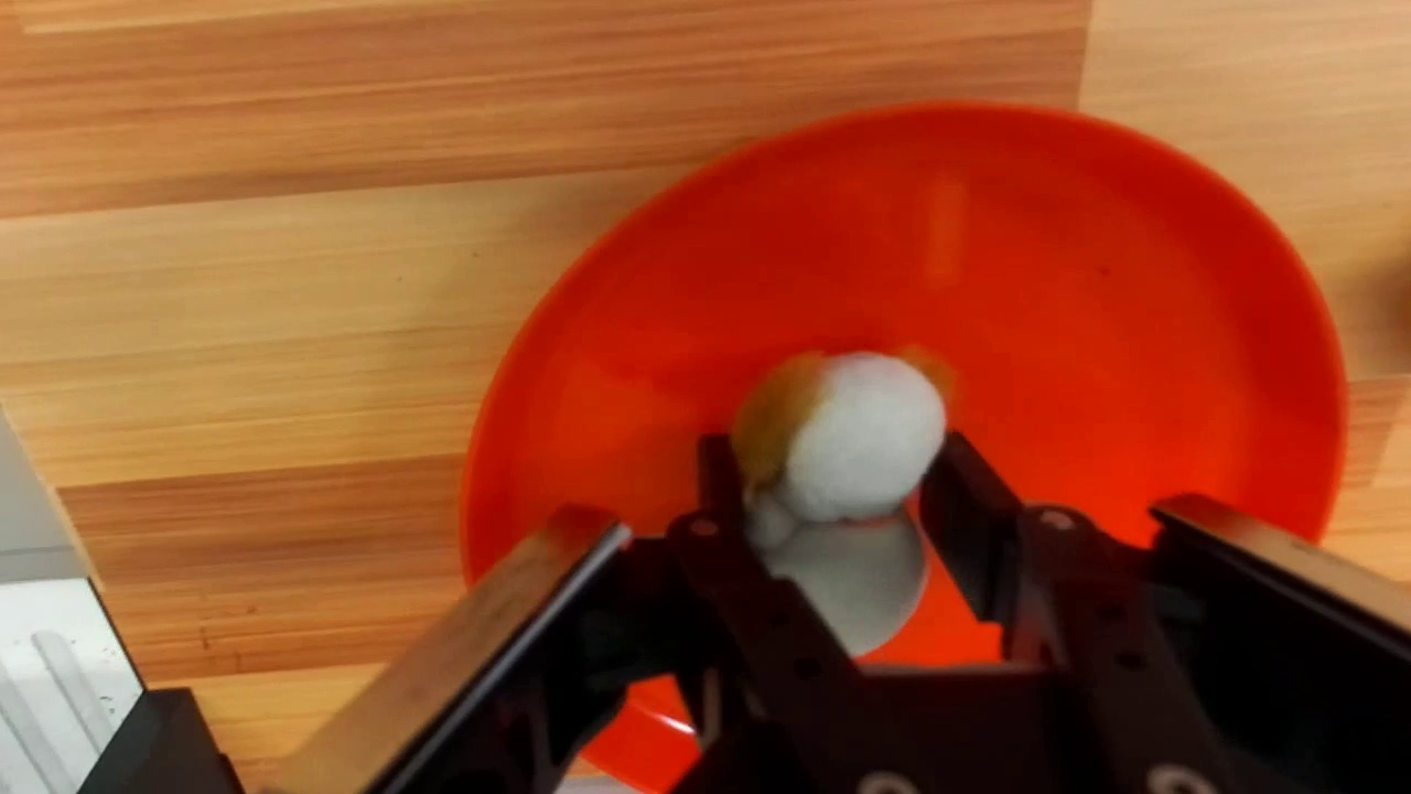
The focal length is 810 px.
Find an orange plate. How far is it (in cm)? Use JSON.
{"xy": [1001, 235], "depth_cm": 17.0}
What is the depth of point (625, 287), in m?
0.172
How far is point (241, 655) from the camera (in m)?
0.222
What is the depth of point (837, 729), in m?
0.077
